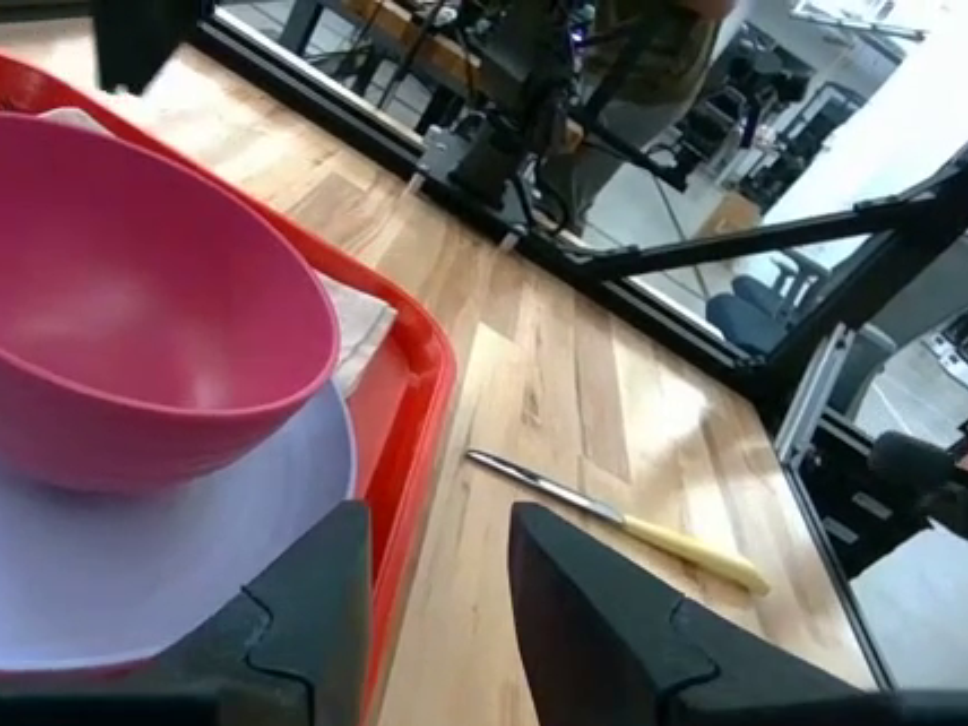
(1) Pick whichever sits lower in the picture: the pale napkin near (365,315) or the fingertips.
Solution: the fingertips
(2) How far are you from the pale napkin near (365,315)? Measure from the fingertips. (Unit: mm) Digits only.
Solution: 360
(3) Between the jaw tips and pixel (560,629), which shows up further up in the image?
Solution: the jaw tips
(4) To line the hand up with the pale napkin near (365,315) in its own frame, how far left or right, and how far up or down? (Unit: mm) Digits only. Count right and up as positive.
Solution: [-22, -44]
